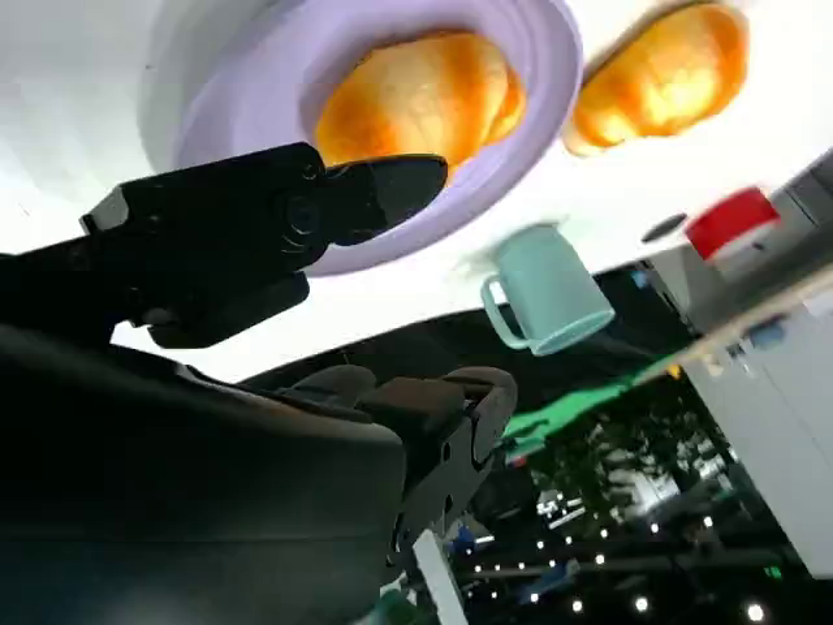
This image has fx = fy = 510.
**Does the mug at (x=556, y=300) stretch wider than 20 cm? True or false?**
false

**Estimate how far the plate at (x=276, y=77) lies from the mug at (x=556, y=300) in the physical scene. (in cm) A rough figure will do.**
Best guess: 30 cm.

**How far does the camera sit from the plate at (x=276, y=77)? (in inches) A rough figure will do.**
It's roughly 8 in from the lens.

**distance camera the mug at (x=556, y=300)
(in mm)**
Close to 428 mm.

